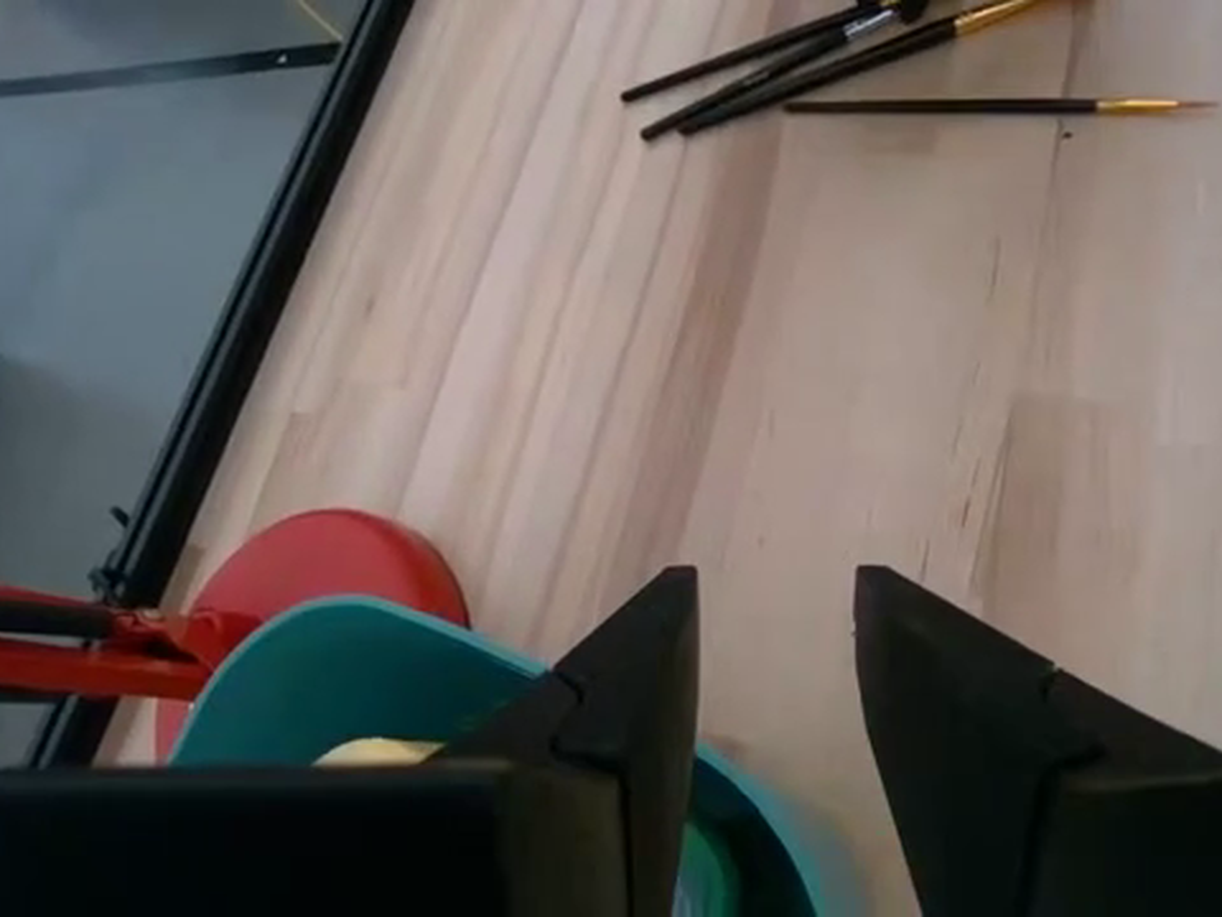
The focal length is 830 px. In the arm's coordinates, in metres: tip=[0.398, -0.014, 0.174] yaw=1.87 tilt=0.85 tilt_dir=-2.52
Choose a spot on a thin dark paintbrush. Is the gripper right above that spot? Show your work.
Thin dark paintbrush: pixel (920, 42)
Where the gripper would land: (933, 753)
Error right in the image ≈ 0.031 m
Error up in the image ≈ 0.289 m
Image right, in the arm's axes = (cos(yaw), sin(yaw)) = (cos(1.87), sin(1.87)) = (-0.295, 0.956)
Image up, in the arm's axes = (-sin(yaw), cos(yaw)) = (-0.956, -0.295)
Move = error right × image right + error up × image up = 0.031 × (-0.295, 0.956) + 0.289 × (-0.956, -0.295) = (-0.285, -0.056) m
New position = tip + move = (0.398, -0.014) + (-0.285, -0.056) = (0.113, -0.070) m
Length of the move = √((-0.285)² + (-0.056)²) = 0.290 m
Lined up (within 0.02 m)? 0.290 ≥ 0.02, so no
